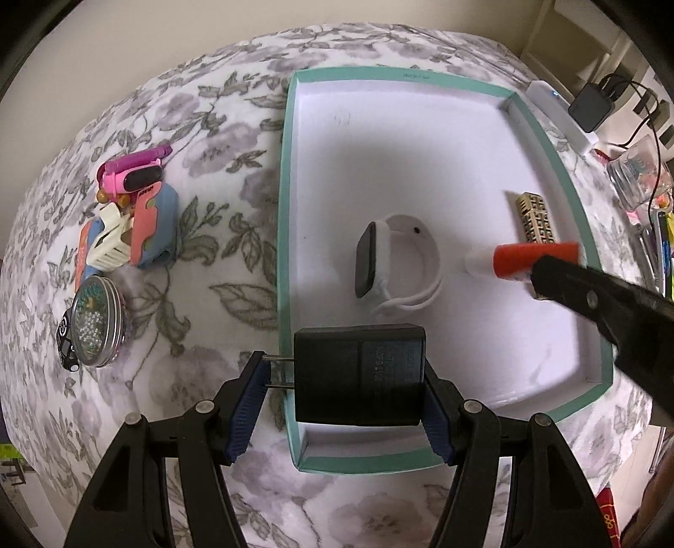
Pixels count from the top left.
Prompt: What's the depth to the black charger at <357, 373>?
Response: ~9.1 cm

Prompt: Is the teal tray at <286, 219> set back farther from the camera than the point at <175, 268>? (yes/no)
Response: No

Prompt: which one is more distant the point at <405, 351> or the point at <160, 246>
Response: The point at <160, 246>

